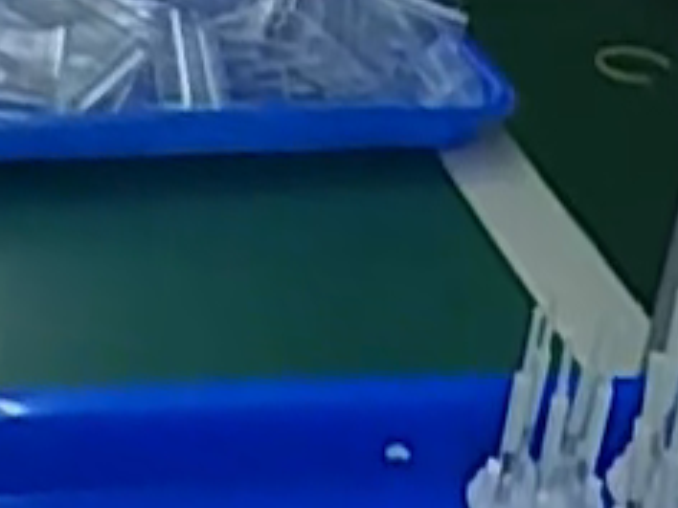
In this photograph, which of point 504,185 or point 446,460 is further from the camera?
point 504,185

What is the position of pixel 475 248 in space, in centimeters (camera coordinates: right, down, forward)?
(5.7, -0.2, 71.2)

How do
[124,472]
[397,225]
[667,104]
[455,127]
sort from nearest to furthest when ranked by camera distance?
[124,472] < [397,225] < [455,127] < [667,104]

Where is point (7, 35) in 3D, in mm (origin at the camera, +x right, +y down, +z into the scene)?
(-163, -107, 817)

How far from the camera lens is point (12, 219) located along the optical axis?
73.6 cm

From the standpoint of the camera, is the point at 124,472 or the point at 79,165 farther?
the point at 79,165

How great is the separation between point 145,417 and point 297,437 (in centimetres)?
4.7

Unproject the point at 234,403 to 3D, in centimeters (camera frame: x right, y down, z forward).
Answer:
(-3.2, 4.5, 50.5)

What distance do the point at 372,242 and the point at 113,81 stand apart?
180 mm

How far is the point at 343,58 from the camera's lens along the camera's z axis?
828 millimetres

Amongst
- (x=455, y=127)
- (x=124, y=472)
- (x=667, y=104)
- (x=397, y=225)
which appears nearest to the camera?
(x=124, y=472)

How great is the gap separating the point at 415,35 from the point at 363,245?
0.583 feet

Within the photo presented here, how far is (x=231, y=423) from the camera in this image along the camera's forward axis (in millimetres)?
505

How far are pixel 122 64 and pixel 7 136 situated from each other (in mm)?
72

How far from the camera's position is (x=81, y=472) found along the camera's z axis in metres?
0.499

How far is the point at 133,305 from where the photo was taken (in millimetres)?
686

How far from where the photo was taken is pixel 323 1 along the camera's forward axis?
0.858m

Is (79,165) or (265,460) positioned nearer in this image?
(265,460)

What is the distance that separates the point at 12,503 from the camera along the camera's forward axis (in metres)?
0.493

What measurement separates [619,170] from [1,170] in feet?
1.194

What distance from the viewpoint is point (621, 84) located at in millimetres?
952

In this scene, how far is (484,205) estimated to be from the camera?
0.773 meters

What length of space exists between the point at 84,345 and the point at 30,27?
0.216 metres
